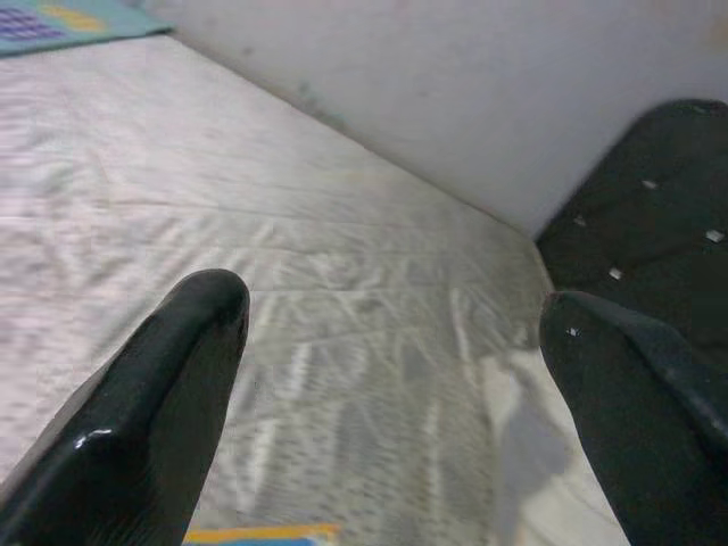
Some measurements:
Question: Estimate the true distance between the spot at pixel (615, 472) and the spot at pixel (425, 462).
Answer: About 0.568 m, straight-line.

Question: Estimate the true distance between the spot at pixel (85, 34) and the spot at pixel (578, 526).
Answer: About 1.286 m, straight-line.

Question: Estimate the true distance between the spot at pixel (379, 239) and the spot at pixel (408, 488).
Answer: About 0.541 m, straight-line.

